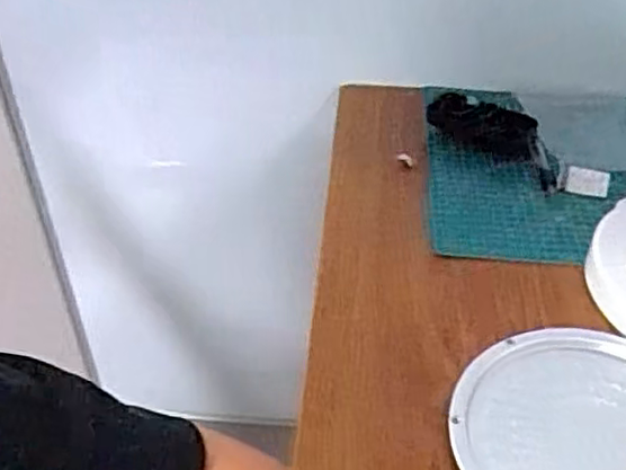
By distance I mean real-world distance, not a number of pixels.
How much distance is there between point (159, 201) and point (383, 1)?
0.462 metres

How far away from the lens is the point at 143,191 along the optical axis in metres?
0.963

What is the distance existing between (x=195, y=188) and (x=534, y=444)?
0.584m

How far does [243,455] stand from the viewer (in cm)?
33.5

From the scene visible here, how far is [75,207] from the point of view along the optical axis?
102.6 cm

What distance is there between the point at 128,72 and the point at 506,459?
1.853 feet

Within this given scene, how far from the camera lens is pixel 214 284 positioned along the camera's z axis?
1044 mm

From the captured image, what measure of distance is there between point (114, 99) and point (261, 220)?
0.225m

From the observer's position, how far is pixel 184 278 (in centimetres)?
105.2

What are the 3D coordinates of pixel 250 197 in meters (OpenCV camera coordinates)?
(-0.075, -0.046, 0.924)

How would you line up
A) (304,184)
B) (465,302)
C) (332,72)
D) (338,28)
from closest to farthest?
(465,302) < (338,28) < (332,72) < (304,184)

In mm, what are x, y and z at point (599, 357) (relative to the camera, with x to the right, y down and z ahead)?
(203, 87, 522)

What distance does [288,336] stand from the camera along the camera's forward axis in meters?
1.054

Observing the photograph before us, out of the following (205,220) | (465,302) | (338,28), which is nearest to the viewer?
(465,302)

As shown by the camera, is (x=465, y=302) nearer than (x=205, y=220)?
Yes

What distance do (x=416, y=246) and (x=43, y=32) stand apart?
48.0cm

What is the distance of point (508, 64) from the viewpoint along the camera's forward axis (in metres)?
0.798

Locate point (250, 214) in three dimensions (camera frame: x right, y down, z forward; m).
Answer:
(-0.077, -0.026, 0.947)

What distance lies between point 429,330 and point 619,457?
0.153 metres

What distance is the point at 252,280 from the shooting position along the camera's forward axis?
1.021 metres

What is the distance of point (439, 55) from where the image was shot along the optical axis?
2.489 feet

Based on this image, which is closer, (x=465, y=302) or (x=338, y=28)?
(x=465, y=302)

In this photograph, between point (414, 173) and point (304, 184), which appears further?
point (304, 184)
